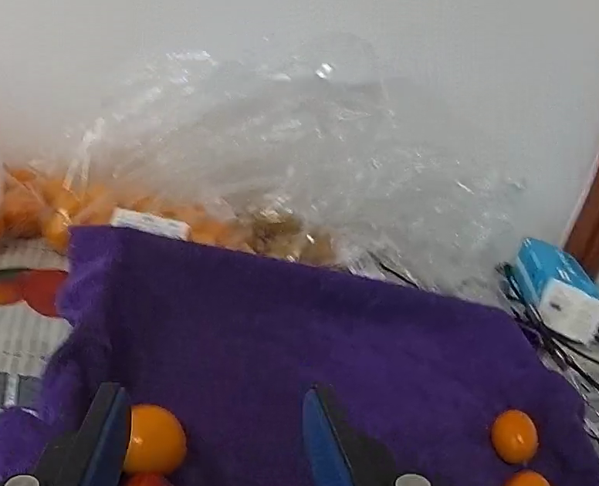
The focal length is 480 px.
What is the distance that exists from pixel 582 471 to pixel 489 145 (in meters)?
0.386

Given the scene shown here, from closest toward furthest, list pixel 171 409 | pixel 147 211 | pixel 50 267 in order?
1. pixel 171 409
2. pixel 50 267
3. pixel 147 211

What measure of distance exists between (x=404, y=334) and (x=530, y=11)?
410 mm

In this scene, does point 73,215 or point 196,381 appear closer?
point 196,381

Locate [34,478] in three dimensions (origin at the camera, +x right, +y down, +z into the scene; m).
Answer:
(-0.045, 0.041, 0.066)

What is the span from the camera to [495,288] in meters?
0.508

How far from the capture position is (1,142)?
0.350m

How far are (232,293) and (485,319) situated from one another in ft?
0.709

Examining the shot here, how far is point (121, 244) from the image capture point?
0.941ft

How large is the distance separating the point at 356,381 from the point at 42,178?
274 millimetres

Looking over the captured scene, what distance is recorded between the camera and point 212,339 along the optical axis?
0.938ft

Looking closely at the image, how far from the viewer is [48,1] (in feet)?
1.035

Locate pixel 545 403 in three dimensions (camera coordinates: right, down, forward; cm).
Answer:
(19.1, 11.5, 31.2)

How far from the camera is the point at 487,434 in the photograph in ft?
0.957

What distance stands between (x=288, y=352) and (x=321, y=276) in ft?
0.221

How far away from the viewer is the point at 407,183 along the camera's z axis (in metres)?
0.429

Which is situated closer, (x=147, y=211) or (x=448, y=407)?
(x=448, y=407)

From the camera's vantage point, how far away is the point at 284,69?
12.69 inches

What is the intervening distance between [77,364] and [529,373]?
32.1cm

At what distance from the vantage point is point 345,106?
16.90 inches

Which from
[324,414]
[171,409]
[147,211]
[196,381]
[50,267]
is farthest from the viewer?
[147,211]

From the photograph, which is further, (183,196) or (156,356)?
(183,196)

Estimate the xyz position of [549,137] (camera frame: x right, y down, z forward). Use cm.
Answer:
(33.8, -14.2, 56.3)
